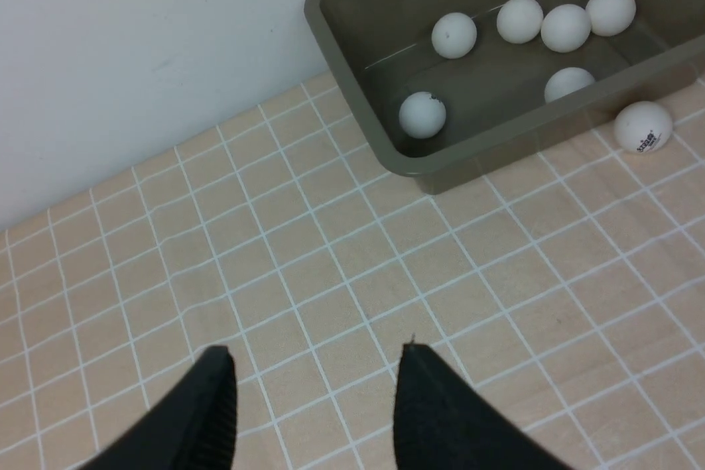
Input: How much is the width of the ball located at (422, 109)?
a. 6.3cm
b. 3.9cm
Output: b. 3.9cm
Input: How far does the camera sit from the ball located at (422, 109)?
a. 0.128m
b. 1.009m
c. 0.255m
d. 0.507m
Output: d. 0.507m
